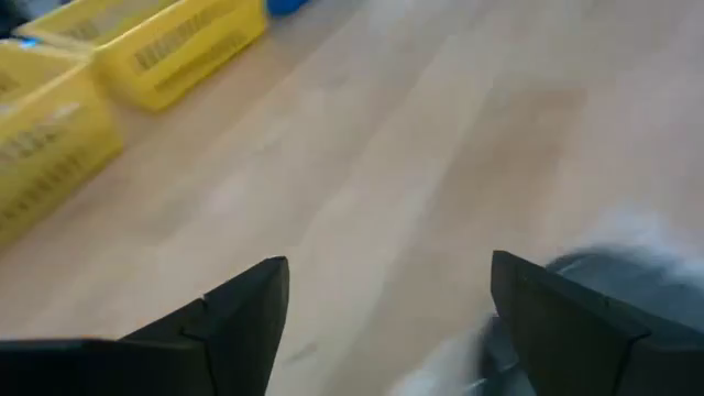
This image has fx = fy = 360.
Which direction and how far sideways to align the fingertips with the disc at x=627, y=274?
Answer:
right: 91 mm
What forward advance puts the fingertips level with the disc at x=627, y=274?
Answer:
17 mm
